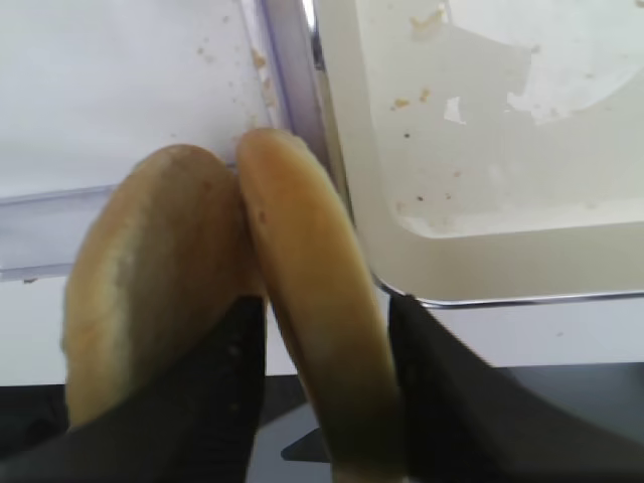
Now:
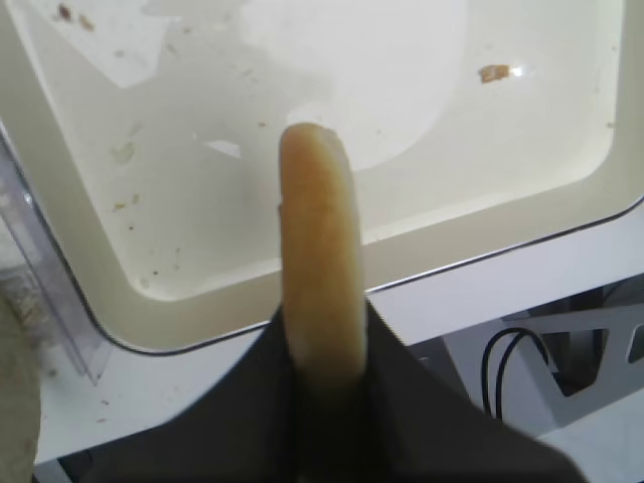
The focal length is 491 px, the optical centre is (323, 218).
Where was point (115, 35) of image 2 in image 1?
out of view
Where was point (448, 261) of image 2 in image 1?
out of view
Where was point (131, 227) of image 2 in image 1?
[407, 135]
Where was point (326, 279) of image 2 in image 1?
moved
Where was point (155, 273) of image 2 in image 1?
[420, 199]
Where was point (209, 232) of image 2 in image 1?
[506, 157]
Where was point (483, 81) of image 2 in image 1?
out of view
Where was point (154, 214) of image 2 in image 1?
[442, 121]
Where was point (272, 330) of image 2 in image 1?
on the gripper
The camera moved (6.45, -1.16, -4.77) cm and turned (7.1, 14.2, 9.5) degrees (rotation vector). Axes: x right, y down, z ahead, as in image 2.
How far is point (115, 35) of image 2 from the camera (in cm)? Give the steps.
Match in image 1: out of view, so can't triangulate
Depth: about 17.5 cm
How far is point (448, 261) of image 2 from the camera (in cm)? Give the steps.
Match in image 1: out of view, so can't triangulate
Depth: about 22.0 cm
